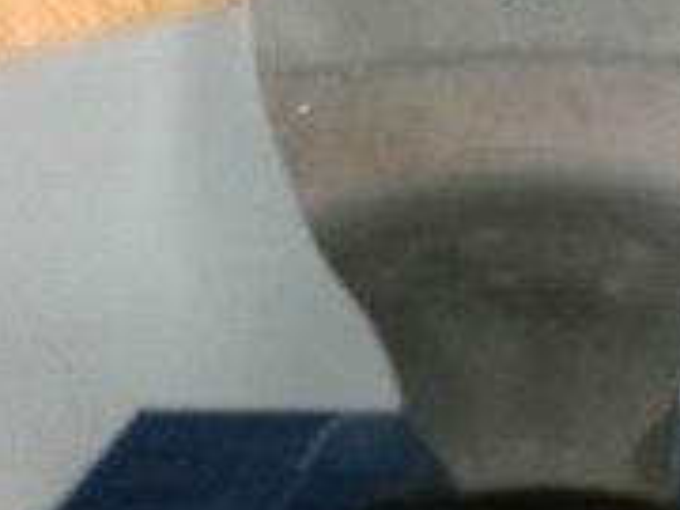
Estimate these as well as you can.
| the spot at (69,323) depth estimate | 16.1cm |
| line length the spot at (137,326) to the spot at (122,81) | 3.6cm |
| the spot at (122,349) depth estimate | 15.9cm |
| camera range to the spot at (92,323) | 16.0cm |
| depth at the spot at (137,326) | 15.9cm |
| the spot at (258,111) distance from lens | 16.5cm |
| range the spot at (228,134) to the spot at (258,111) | 0.5cm |
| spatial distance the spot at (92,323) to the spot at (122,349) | 0.6cm |
